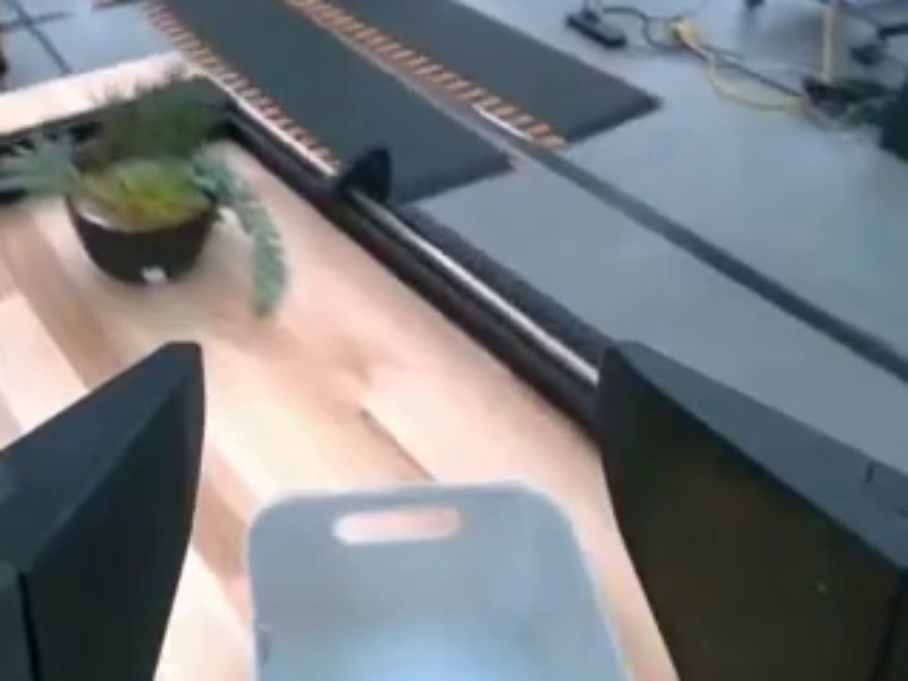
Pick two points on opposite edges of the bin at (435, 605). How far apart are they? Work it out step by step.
True span ≈ 14.5 cm
Edges: (253, 607), (602, 607)
Span in the image = 602 - 253 = 349 px
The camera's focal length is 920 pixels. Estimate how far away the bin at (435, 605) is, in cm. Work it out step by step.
Depth = focal length · true span / span in the image = 920 · 14.5 / 349 = 38.2 cm
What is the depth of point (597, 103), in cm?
277.9
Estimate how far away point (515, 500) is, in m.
0.399
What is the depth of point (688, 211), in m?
2.332
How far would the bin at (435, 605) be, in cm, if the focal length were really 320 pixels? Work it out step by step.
Depth = focal length · true span / span in the image = 320 · 14.5 / 349 = 13.3 cm
